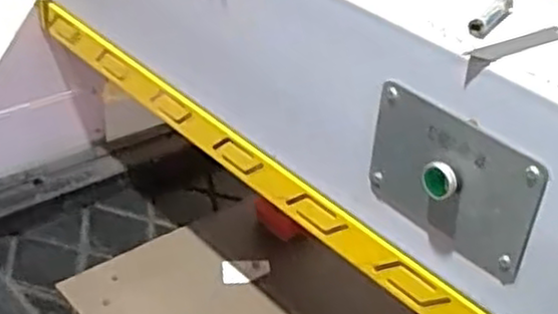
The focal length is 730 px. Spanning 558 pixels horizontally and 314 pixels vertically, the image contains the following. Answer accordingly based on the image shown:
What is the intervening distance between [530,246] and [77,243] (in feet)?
2.277

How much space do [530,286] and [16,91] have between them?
0.767 metres

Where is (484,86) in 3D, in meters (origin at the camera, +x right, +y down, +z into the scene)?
(0.141, -0.048, 0.492)

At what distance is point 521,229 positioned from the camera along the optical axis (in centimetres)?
50.7

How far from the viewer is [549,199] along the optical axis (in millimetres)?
480

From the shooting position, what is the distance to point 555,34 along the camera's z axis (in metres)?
0.525

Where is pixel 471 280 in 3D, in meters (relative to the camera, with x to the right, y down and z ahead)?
(0.152, 0.098, 0.565)

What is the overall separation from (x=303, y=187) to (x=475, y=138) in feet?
0.753

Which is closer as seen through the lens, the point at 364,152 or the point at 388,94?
the point at 388,94

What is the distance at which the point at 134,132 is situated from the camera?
116.1 centimetres

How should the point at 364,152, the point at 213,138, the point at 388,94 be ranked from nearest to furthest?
the point at 388,94
the point at 364,152
the point at 213,138

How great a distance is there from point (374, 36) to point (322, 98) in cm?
10.5

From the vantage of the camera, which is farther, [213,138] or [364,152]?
[213,138]

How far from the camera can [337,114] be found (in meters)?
0.638

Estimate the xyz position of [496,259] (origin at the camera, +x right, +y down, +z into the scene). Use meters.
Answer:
(0.162, 0.076, 0.532)

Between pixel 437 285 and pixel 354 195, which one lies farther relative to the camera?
pixel 354 195

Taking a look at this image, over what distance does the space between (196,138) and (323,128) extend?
190mm

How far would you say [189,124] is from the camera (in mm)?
802

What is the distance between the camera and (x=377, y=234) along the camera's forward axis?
2.089 feet

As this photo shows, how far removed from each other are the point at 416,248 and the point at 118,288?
45.8cm

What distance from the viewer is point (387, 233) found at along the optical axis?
62.7cm

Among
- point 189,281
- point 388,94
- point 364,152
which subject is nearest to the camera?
point 388,94

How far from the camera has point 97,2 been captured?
97.0 centimetres
